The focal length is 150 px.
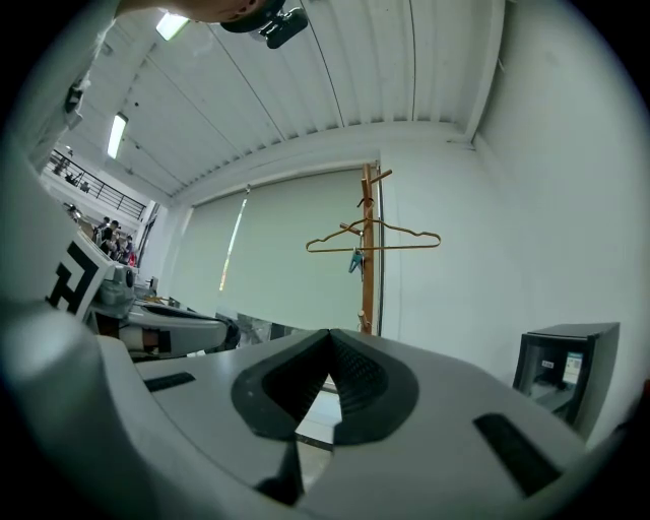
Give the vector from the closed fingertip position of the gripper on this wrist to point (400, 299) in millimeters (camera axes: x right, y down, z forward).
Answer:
(441, 215, 772)

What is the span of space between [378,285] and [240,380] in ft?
3.957

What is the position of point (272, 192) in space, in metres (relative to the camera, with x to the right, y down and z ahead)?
(-0.730, -0.806, 1.801)

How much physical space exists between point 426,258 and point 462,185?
0.764 m

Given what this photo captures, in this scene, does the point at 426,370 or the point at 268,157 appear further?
the point at 268,157

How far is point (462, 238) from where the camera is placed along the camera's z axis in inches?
34.03

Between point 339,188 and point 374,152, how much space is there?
0.530m

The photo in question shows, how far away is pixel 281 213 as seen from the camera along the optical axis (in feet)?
5.386

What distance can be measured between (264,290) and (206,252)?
1330 millimetres

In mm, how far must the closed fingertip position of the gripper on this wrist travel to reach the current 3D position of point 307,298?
1237

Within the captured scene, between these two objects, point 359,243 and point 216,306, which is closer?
point 359,243

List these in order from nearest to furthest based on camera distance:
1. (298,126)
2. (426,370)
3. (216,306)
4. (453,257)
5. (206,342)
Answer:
(426,370)
(206,342)
(453,257)
(298,126)
(216,306)

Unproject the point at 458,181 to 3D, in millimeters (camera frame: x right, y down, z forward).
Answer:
(1075, -624, 985)

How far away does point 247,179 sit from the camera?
186.7 cm

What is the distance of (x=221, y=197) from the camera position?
217.3 cm

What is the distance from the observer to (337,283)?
125.1cm

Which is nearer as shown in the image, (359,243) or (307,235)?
(359,243)

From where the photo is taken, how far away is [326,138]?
1.424 m

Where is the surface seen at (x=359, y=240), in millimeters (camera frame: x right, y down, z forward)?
(251, -135, 1312)

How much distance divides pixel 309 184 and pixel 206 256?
1779 mm

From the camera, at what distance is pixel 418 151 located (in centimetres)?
117.3

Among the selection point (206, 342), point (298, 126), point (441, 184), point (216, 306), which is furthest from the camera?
point (216, 306)

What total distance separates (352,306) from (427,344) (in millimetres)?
592

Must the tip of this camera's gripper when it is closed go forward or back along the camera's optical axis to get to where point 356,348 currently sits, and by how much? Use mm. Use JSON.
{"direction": "back", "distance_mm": 34}

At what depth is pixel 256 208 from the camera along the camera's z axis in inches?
70.88

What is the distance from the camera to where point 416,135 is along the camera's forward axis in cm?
116.7

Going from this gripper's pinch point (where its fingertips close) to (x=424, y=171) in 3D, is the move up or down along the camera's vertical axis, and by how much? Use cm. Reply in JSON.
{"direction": "up", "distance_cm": 78.2}
